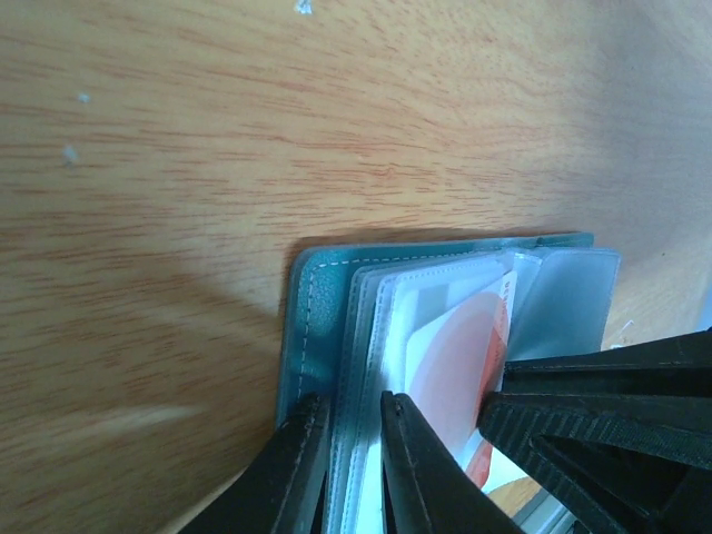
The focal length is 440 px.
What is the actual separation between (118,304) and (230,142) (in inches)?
1.19

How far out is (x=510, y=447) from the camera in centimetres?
13.3

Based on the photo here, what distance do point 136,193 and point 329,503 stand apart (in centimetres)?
7.8

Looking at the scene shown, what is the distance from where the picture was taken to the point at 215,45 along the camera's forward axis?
65 mm

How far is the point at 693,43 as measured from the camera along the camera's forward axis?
0.23 metres

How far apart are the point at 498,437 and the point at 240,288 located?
3.90 inches

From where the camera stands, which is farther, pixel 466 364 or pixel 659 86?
pixel 659 86

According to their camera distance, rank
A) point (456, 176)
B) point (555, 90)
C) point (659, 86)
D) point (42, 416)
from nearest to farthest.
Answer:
1. point (42, 416)
2. point (456, 176)
3. point (555, 90)
4. point (659, 86)

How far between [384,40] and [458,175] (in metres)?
0.04

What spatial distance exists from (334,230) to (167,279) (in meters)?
0.04

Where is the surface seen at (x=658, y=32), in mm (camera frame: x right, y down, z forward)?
(133, -101, 189)

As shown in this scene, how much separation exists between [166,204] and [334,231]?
1.37 inches

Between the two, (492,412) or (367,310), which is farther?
(492,412)

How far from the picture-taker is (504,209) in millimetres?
136

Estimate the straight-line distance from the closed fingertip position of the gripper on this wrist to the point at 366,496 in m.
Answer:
0.02

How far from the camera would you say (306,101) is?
0.08m

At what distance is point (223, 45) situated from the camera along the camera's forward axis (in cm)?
6.5

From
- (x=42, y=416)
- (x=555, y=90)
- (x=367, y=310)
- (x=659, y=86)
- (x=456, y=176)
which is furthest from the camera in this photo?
(x=659, y=86)

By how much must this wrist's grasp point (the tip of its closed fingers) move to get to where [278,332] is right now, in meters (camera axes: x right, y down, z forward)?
(-0.015, -0.020, -0.008)

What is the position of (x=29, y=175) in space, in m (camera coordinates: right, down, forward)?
(-0.040, -0.011, 0.054)

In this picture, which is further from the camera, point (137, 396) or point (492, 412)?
point (492, 412)

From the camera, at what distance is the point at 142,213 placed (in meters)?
0.06

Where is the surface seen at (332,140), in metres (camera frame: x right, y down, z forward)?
(-0.004, -0.024, 0.084)

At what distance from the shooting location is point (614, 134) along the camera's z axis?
184mm

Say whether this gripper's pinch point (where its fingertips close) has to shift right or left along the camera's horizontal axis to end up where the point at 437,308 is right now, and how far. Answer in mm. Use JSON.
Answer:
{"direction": "right", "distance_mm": 19}

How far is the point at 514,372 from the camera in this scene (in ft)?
0.47

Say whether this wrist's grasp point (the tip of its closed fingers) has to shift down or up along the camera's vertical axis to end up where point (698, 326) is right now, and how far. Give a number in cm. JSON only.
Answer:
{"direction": "down", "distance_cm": 4.7}
